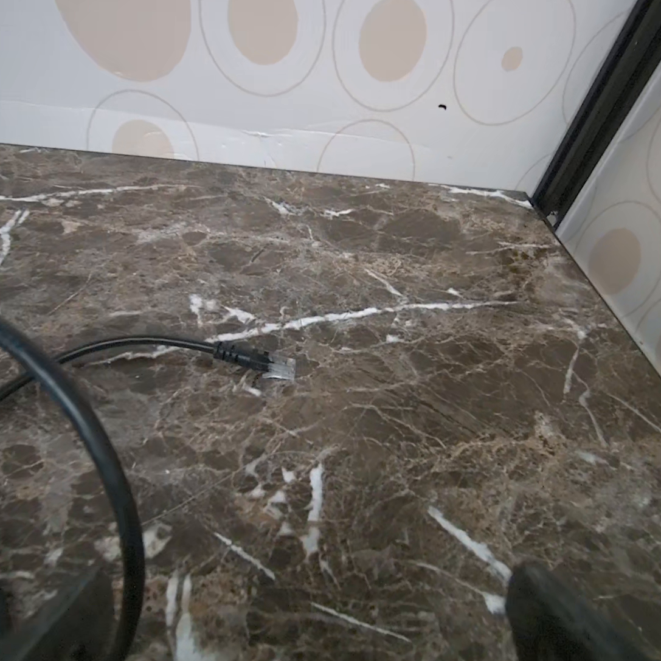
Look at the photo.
the connector at pixel (278,368) left/right from fingers: Left by 1.7 centimetres
the connector at pixel (278,368) offset from the gripper tips along pointing direction: 14.2 centimetres
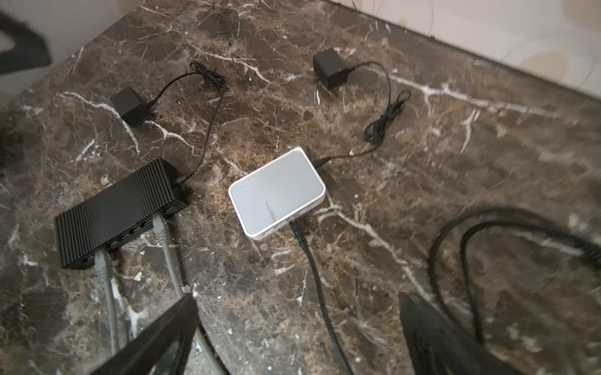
the plug at pixel (332,72) left/right from fingers: Right by 5.0 centimetres
the plug at pixel (332,72) offset from the gripper tips along pointing direction: 27.7 centimetres
